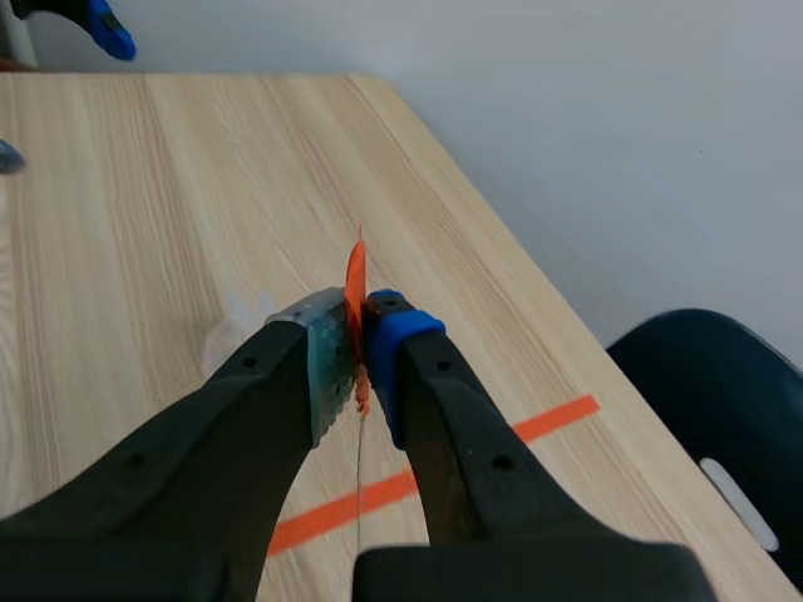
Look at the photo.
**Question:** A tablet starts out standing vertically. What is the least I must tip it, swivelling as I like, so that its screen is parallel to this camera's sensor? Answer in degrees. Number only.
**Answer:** 48

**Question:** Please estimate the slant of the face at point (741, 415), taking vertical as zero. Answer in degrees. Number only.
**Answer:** 23

